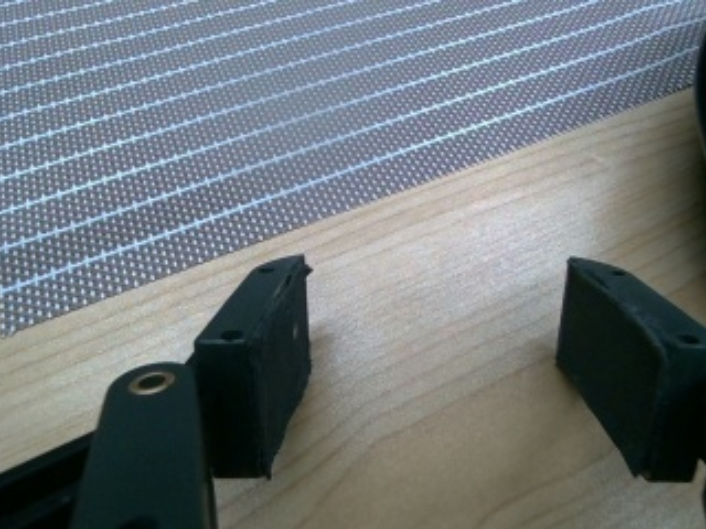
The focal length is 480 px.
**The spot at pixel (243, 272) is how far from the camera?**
0.120 m.

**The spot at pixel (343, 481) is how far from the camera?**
0.094 m.

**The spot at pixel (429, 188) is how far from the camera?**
0.129 m.

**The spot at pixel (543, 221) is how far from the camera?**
0.122 m.

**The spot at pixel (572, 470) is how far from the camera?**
0.091 m.

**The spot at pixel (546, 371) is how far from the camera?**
0.102 m.

